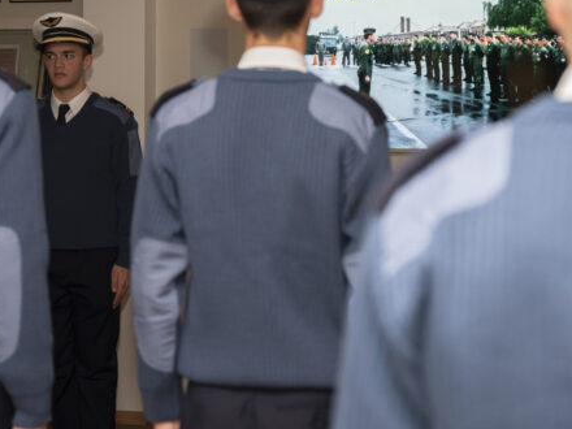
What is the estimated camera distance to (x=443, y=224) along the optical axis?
1.24 metres

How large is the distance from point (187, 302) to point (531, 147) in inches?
65.0

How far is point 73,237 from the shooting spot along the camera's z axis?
17.7ft

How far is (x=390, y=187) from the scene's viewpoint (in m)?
1.30

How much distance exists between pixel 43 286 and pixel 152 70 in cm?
408

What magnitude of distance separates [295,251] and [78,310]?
298 cm

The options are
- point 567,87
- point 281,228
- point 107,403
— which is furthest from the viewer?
point 107,403

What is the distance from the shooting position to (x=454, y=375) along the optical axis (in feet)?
4.05

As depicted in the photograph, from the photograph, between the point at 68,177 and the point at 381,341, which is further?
the point at 68,177

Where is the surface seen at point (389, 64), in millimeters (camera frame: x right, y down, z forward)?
(559, -812, 6658)

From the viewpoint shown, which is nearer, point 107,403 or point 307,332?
point 307,332

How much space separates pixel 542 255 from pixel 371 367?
0.21m

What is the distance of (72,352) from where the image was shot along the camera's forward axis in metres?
5.43

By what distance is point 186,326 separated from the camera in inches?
108

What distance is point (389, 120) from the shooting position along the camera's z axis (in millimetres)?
6649

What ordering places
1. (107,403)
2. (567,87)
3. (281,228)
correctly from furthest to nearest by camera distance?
(107,403)
(281,228)
(567,87)

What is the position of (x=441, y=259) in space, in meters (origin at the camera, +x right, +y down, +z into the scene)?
(0.15, 0.04, 1.23)

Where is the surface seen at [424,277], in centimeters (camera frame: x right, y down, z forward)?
(14, 6, 125)

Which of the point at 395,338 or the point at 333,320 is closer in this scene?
the point at 395,338

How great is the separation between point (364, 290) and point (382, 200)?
95 mm

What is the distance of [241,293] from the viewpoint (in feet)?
8.63

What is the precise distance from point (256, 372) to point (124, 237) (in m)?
2.92

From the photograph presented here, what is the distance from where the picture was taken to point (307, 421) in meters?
2.64
